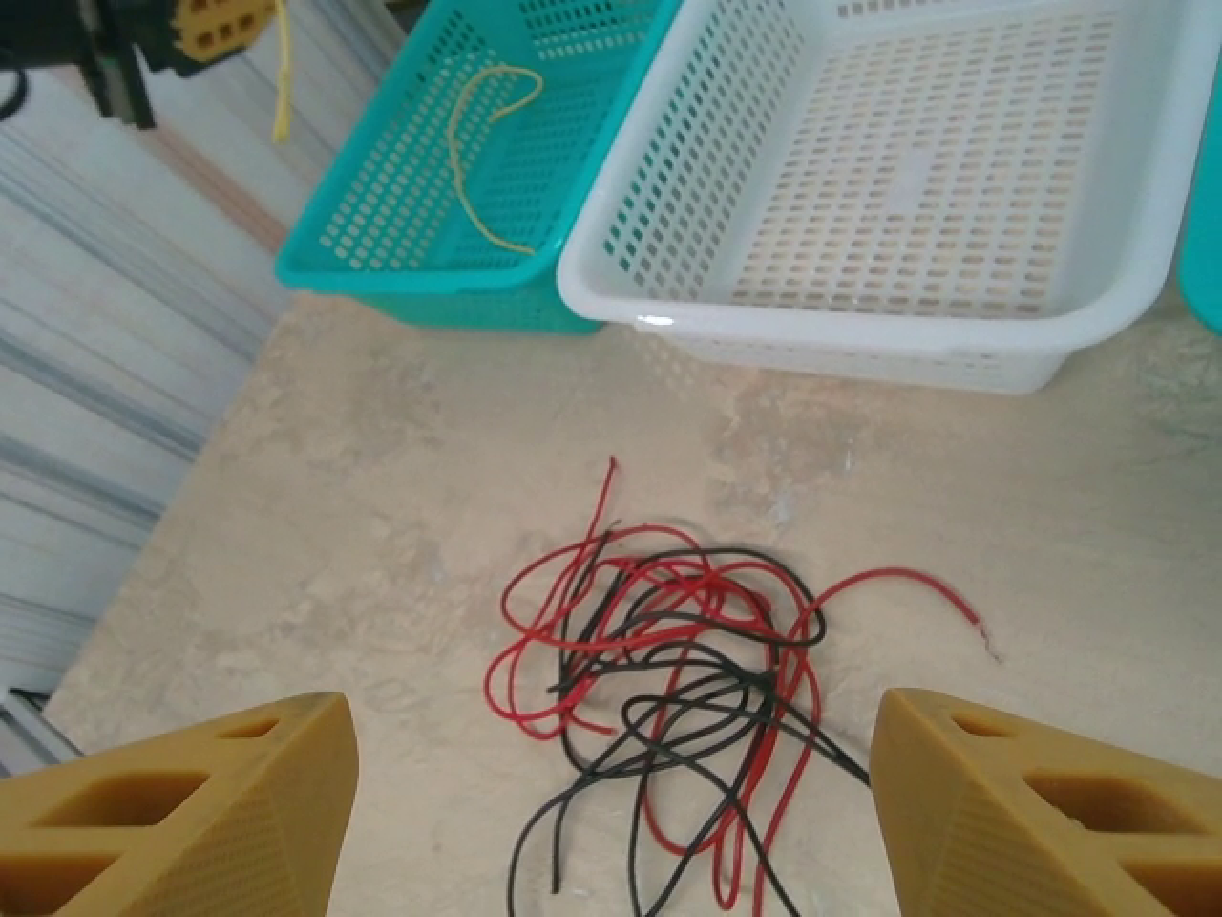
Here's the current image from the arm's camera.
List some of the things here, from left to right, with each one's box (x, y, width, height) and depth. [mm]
- teal plastic basket: [277, 0, 405, 332], 603 mm
- red wire: [483, 458, 508, 453], 384 mm
- black wire: [506, 529, 363, 388], 356 mm
- white plastic basket: [559, 0, 663, 394], 427 mm
- teal plastic basket: [1180, 76, 42, 258], 251 mm

